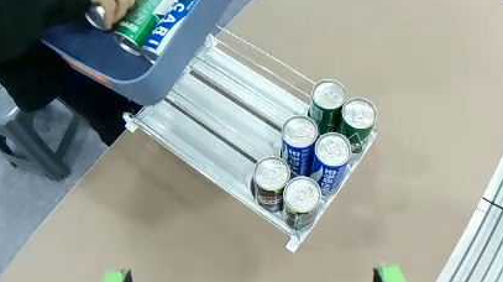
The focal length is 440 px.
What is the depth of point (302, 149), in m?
0.62
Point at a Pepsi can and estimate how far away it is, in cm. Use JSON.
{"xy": [331, 152], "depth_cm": 60.7}
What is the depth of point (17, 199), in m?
1.69
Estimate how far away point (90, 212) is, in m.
0.73
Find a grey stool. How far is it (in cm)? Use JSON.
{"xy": [8, 125], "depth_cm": 137.7}
